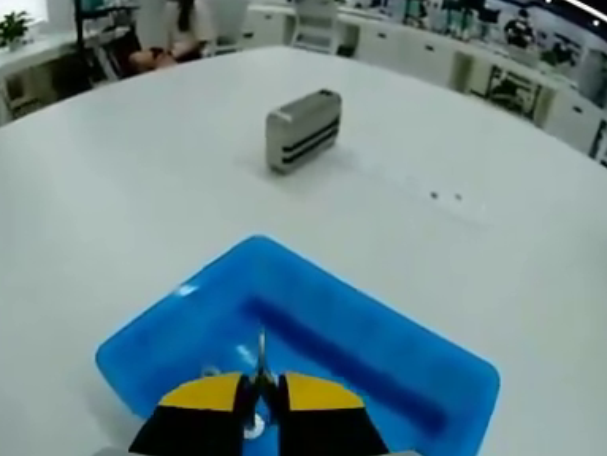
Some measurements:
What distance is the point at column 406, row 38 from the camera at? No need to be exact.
Around 2.1 metres
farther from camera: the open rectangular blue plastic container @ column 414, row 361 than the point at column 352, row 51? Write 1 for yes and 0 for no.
0
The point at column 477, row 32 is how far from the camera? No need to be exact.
Around 3.9 metres
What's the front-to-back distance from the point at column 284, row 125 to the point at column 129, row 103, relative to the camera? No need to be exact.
Around 0.2 metres
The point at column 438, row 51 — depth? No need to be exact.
Around 2.0 metres
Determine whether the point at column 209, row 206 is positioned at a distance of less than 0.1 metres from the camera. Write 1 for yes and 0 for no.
0
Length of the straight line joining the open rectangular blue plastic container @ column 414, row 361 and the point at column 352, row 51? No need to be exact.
Around 2.8 metres
